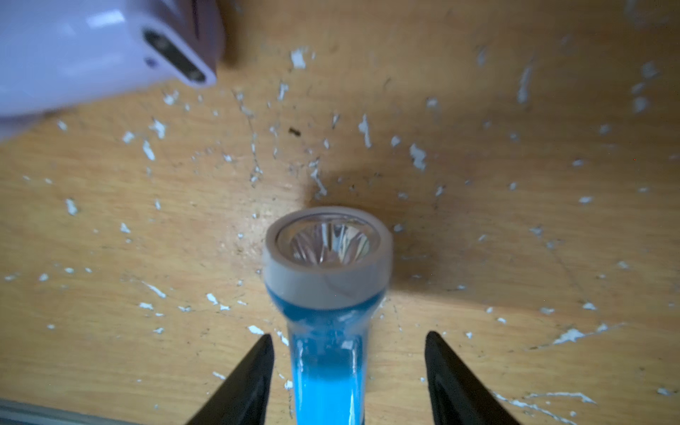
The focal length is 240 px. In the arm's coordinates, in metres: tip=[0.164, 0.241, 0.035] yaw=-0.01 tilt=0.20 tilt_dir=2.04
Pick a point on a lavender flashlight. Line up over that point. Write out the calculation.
Lavender flashlight: at (92, 47)
Where the gripper would land: (352, 349)
Offset right in the image ≈ -0.082 m
Offset up in the image ≈ 0.099 m
Image right, in the arm's axes = (cos(yaw), sin(yaw)) = (cos(-0.01), sin(-0.01)) = (1.000, -0.010)
Image up, in the arm's axes = (-sin(yaw), cos(yaw)) = (0.010, 1.000)
Move = offset right × image right + offset up × image up = -0.082 × (1.000, -0.010) + 0.099 × (0.010, 1.000) = (-0.081, 0.100) m
New position = tip + move = (0.164, 0.241) + (-0.081, 0.100) = (0.083, 0.341) m
Distance to move = √((-0.081)² + 0.100²) = 0.129 m
Already lined up (within 0.02 m)? 0.129 ≥ 0.02, so no
